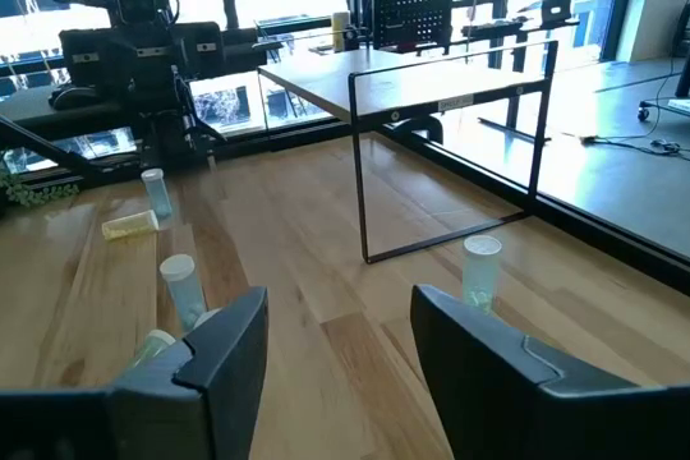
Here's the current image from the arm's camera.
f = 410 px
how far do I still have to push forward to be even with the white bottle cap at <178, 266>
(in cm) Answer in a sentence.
The white bottle cap at <178, 266> lies ahead of the gripper tips, along the gripper axis, by 20.5 cm.
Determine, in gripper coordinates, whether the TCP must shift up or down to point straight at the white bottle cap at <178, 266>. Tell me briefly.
Move the gripper down.
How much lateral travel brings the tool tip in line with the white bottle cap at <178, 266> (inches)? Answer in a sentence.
The sideways correction needed to align the end effector with the white bottle cap at <178, 266> is 4.5 in to the left.
